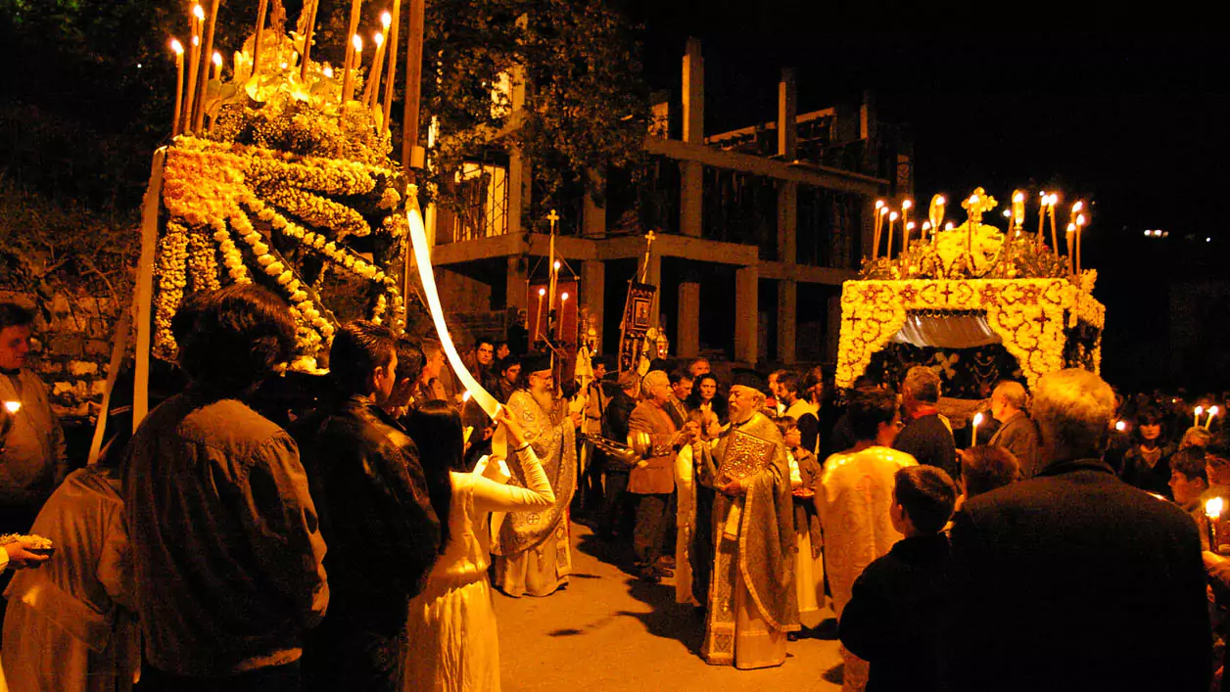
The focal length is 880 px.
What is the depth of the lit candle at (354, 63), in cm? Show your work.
Endpoints: (358, 34), (345, 102)
Actual size ~ 27.6 cm
Apparent size = sqrt((358 - 345)**2 + (102 - 34)**2) = 69 px
Distance from the camera = focal length * actual size / apparent size = 880 * 27.6 / 69 = 352.0 cm
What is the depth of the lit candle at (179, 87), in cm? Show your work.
Endpoints: (177, 39), (179, 134)
Actual size ~ 34.8 cm
Apparent size = sqrt((179 - 177)**2 + (134 - 39)**2) = 95 px
Distance from the camera = focal length * actual size / apparent size = 880 * 34.8 / 95 = 322.4 cm
